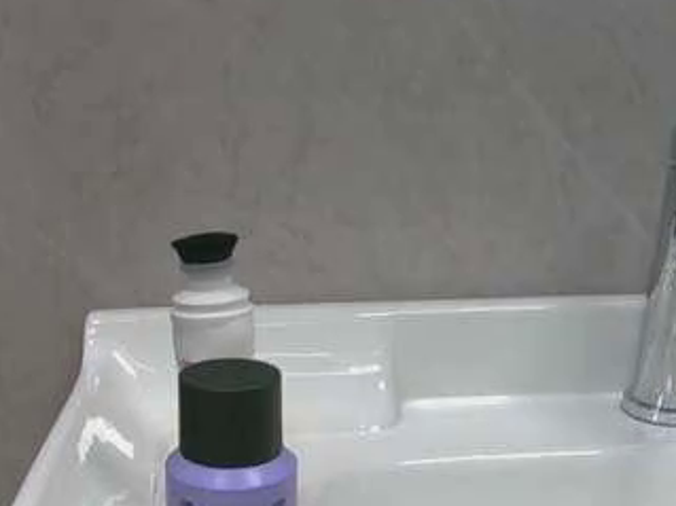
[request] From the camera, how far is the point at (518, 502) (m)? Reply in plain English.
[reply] In this image, the depth of the point at (518, 502) is roughly 0.520 metres.
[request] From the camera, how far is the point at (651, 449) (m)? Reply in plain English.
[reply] In this image, the depth of the point at (651, 449) is roughly 0.541 metres.
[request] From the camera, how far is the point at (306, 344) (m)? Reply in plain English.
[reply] In this image, the depth of the point at (306, 344) is roughly 0.583 metres.
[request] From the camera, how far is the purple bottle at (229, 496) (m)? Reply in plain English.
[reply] In this image, the depth of the purple bottle at (229, 496) is roughly 0.257 metres.
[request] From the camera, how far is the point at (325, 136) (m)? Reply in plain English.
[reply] In this image, the depth of the point at (325, 136) is roughly 0.597 metres.
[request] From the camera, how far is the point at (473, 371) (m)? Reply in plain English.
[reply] In this image, the depth of the point at (473, 371) is roughly 0.608 metres.
